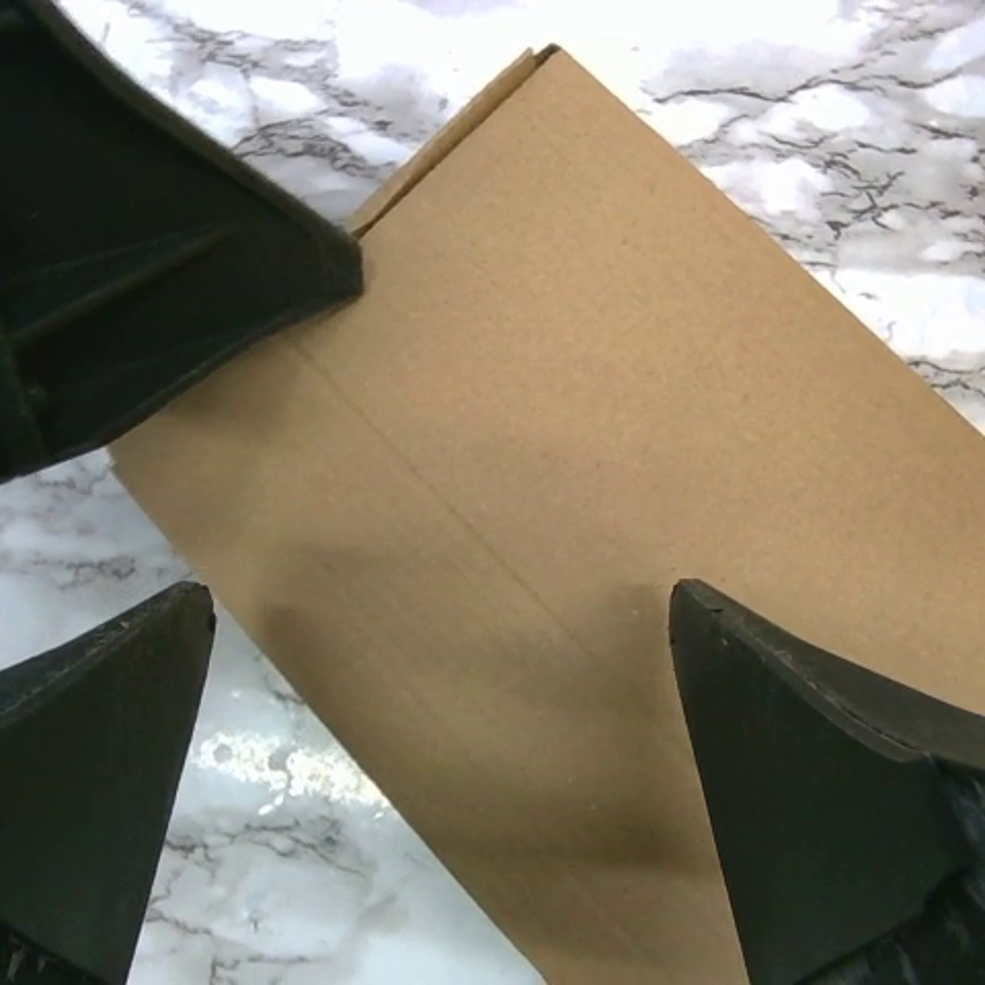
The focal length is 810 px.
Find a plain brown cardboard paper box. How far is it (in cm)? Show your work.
Pixel: (583, 399)
Opposite edges: (384, 788), (862, 326)
Apparent size = sqrt((862 - 384)^2 + (788 - 326)^2) = 665 px
Real size ≈ 13.8 cm
Distance = focal length * real size / apparent size = 810 * 13.8 / 665 = 16.8 cm
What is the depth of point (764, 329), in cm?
17.0
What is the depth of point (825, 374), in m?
0.17
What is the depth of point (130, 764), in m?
0.12
